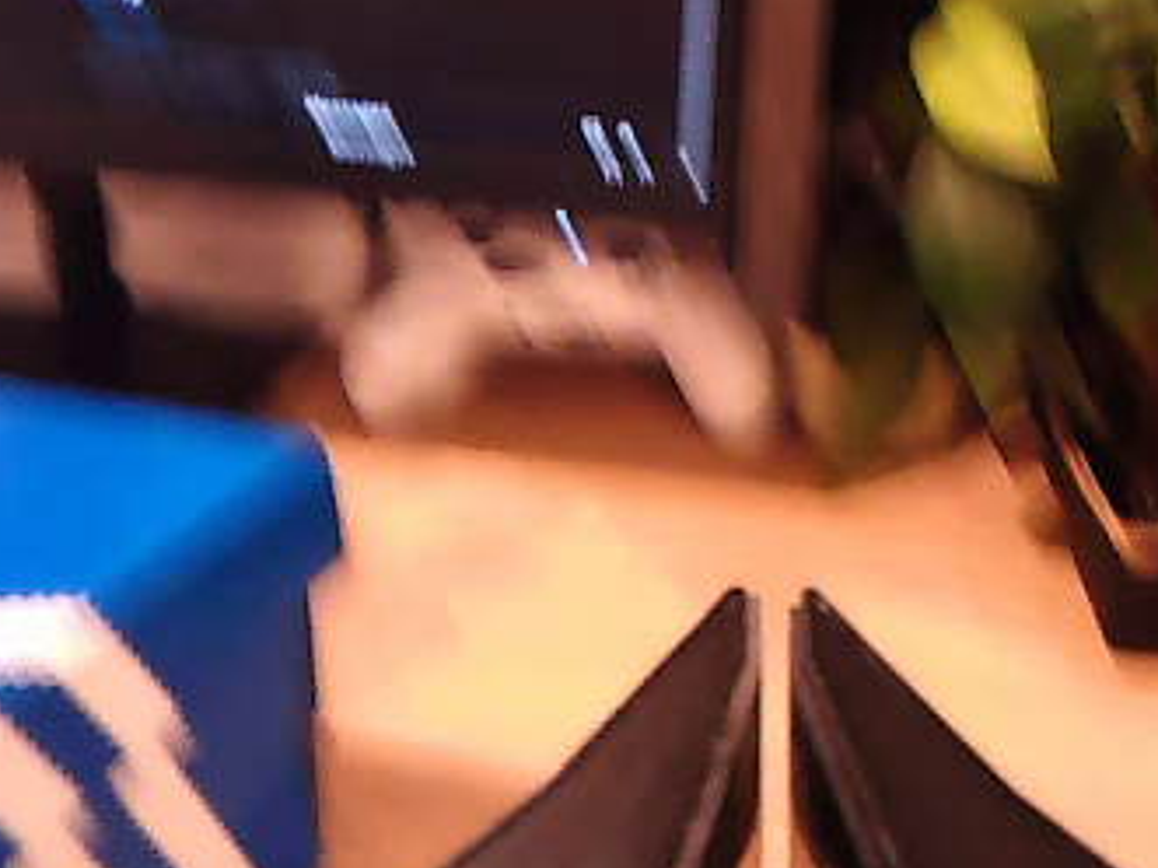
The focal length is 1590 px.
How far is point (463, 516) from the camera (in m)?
0.530
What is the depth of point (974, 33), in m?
0.446
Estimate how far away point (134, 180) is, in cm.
50.0
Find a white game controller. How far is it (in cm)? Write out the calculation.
Pixel: (498, 292)
Edges: (356, 314), (762, 337)
Span in pixels = √((762 − 356)² + (337 − 314)²) = 407 px
Physical span ≈ 15.5 cm
Distance from the camera = focal length × physical span / span in pixels = 1590 × 15.5 / 407 = 60.6 cm
